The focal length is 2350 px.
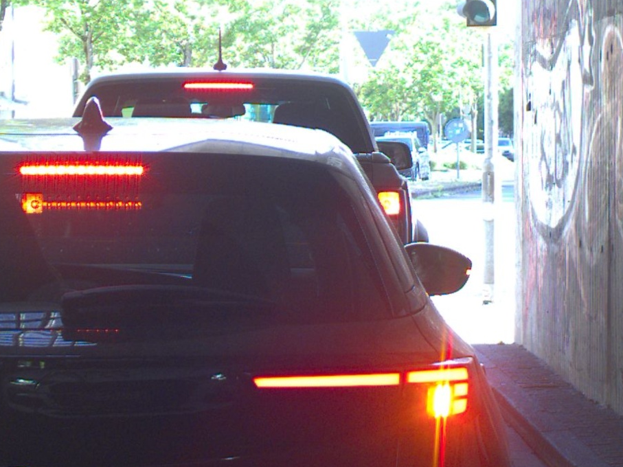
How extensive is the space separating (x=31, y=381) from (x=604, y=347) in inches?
354

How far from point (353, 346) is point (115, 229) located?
587 millimetres

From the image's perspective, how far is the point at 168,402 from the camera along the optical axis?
13.7ft

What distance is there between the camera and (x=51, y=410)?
4.24m

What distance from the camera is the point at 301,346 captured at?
175 inches

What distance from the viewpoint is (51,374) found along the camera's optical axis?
4289 mm

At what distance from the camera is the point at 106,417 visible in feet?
14.1

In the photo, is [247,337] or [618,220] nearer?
[247,337]

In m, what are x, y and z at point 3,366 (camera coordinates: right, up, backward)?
(-0.57, -0.25, -4.40)

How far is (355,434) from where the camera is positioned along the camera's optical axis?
4.39 m

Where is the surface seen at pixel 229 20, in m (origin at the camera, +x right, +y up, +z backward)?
(-2.78, 7.11, -78.98)

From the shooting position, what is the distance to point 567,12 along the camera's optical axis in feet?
47.0

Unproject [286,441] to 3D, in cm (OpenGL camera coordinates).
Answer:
(-5, -38, -433)

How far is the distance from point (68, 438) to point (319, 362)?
1.59 feet

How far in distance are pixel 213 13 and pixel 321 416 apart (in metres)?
75.0

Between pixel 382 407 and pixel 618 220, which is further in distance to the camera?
pixel 618 220

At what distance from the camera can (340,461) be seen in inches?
172

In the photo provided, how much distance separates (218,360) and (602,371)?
857 cm

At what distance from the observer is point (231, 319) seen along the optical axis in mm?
4401

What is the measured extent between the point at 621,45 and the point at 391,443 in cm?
805
